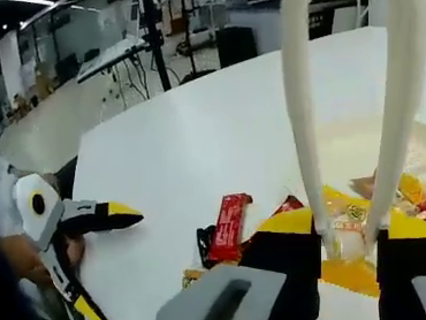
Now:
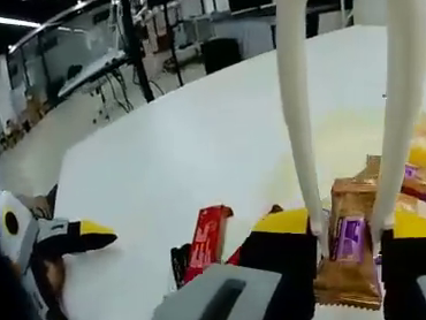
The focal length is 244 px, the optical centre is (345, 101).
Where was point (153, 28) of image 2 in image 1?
[168, 10]
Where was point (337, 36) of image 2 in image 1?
[349, 35]
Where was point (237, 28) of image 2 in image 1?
[253, 17]
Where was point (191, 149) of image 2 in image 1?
[212, 140]
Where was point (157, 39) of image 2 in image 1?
[171, 21]
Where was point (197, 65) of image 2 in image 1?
[210, 49]
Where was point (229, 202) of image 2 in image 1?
[249, 191]
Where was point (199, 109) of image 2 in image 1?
[218, 102]
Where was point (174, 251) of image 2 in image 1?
[199, 231]
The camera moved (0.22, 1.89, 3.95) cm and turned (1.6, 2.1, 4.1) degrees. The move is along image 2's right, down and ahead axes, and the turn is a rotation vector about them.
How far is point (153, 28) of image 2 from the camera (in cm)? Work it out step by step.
Match in image 1: (168, 10)
Lens distortion: too large to triangulate
Depth ≈ 332.7 cm
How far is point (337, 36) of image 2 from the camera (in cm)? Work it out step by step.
Match in image 1: (349, 35)
Lens distortion: small
Without the rotation = (349, 35) rotated by (-1.6, -2.1, -4.1) degrees = (336, 42)
Shift in y = 42 - 36 = 6 px, too small to triangulate
Depth ≈ 90.1 cm
